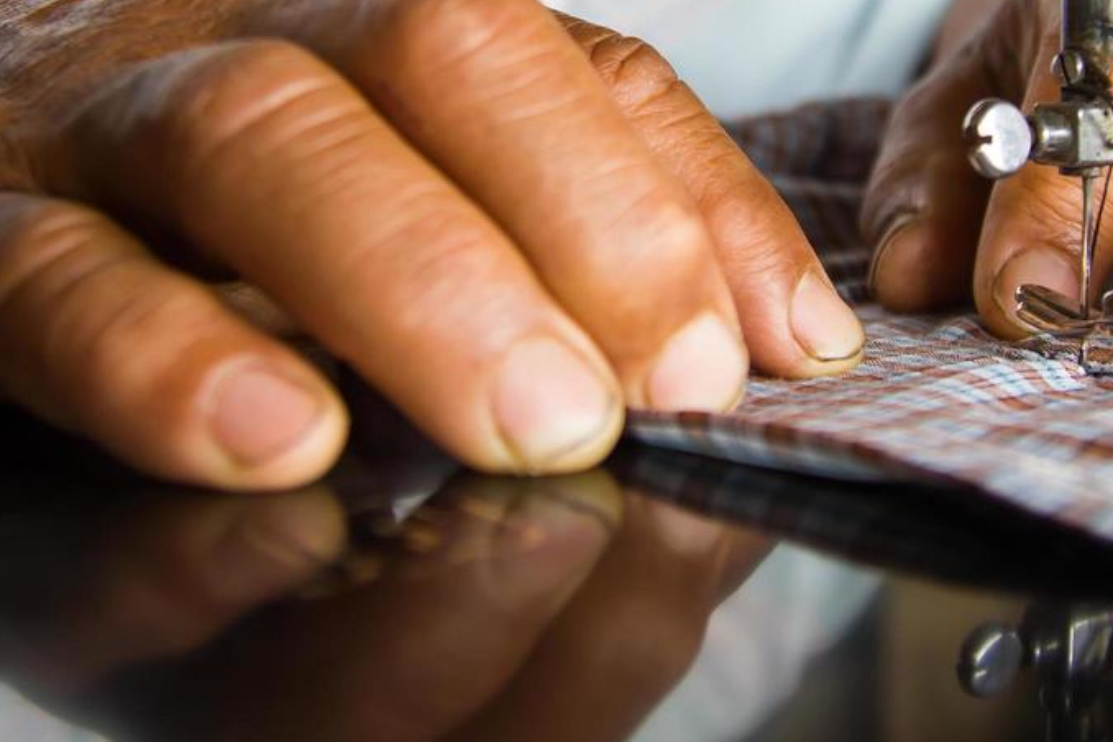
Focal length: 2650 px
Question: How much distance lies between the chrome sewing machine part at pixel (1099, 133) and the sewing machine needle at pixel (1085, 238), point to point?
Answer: I get 0.6 in.

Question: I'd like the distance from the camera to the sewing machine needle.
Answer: About 12.5 in.

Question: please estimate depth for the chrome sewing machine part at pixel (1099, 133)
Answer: Estimated at 12.1 in.

